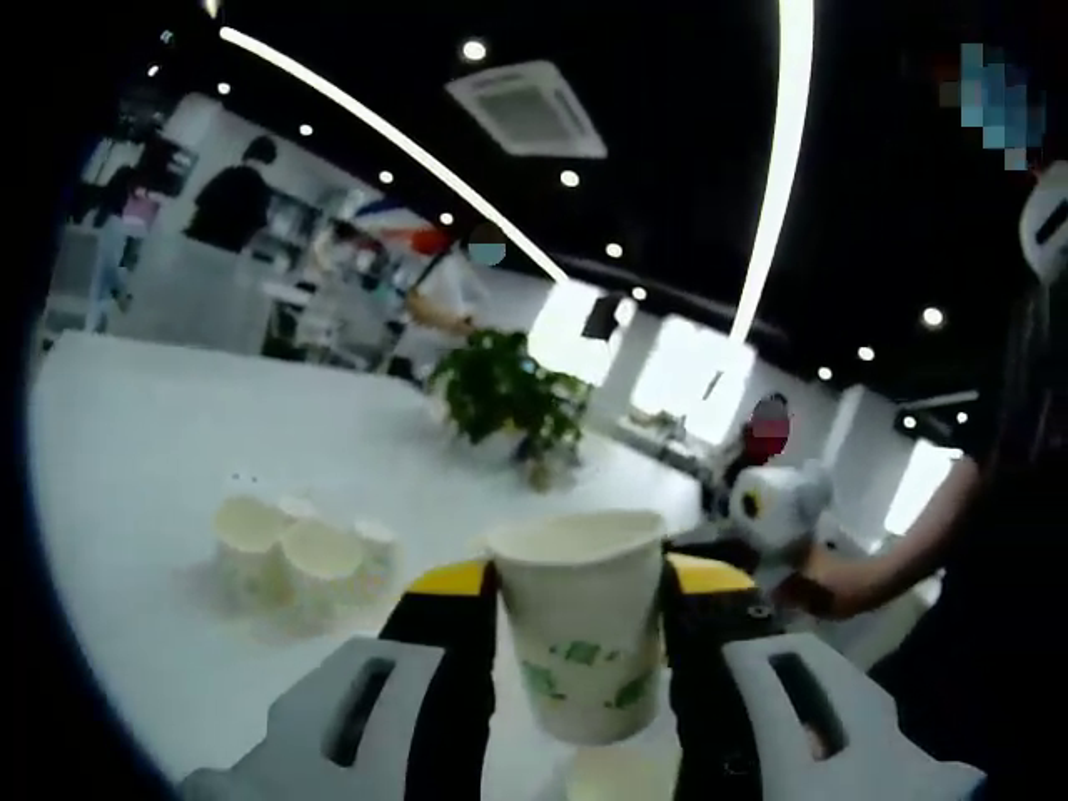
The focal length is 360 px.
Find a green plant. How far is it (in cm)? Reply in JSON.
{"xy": [498, 391], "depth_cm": 71.7}
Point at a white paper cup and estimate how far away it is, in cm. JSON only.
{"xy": [324, 554], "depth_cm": 22.1}
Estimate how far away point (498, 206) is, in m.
4.29
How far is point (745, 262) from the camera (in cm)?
337.0
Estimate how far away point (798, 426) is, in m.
4.43
